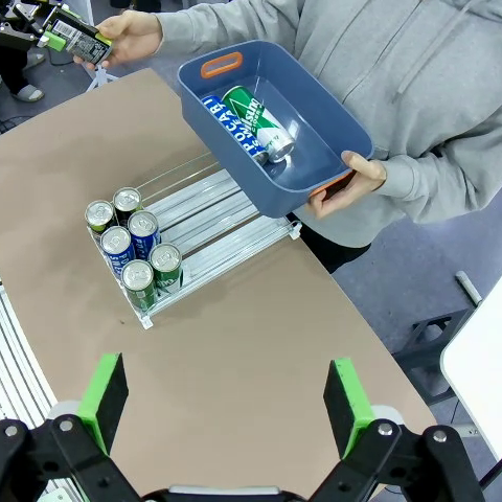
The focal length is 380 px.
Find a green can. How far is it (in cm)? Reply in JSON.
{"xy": [138, 281], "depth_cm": 58.6}
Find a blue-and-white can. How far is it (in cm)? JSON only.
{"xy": [142, 224], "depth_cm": 62.6}
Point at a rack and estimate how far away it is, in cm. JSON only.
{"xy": [205, 214], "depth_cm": 79.9}
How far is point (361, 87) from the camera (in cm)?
54.0
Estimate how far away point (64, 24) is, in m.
0.439
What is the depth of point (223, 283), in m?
0.745
